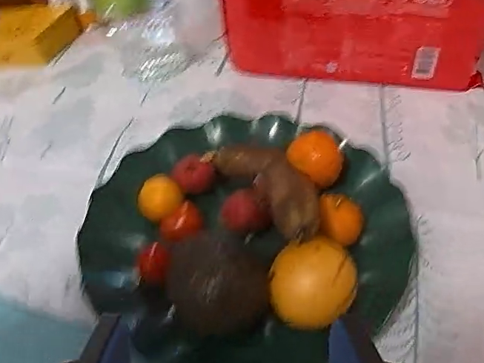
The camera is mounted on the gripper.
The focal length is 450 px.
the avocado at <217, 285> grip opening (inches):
2.4
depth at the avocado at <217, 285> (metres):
0.252
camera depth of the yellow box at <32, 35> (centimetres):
53.2
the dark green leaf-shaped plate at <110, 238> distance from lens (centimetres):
33.0
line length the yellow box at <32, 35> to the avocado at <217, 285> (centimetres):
46.6
